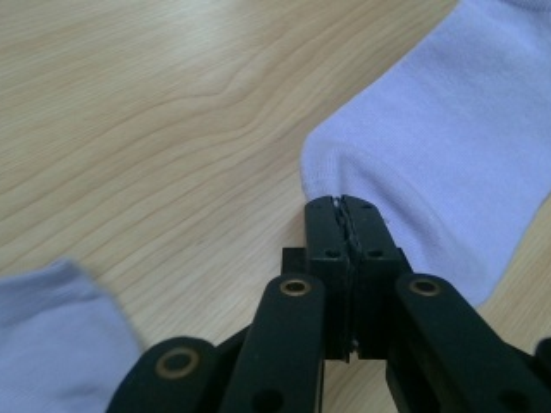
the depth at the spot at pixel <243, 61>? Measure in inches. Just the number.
8.0
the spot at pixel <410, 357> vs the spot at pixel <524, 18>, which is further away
spot at pixel <524, 18>
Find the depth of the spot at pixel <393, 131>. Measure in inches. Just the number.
5.4
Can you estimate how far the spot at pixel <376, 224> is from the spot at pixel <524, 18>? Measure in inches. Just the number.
5.0
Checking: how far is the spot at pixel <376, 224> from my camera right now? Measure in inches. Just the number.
3.4
